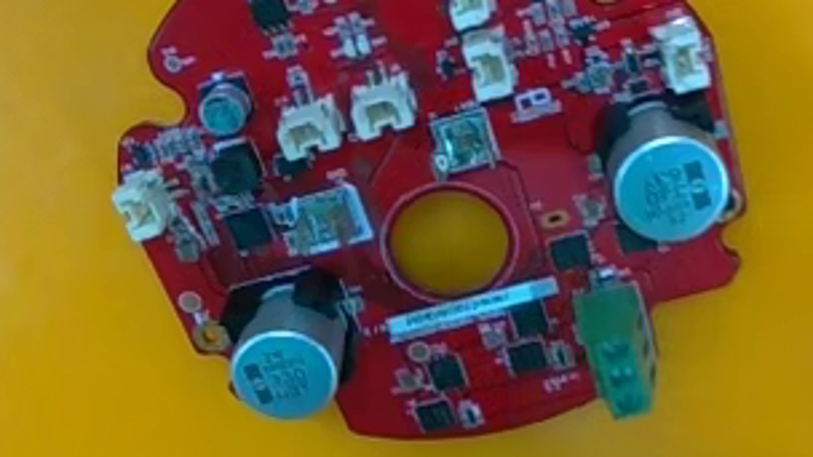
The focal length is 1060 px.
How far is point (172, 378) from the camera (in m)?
0.180
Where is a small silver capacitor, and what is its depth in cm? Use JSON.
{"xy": [661, 177], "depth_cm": 14.2}
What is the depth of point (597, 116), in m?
0.153
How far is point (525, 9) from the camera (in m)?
0.147
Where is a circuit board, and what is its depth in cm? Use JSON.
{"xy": [314, 81], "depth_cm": 15.1}
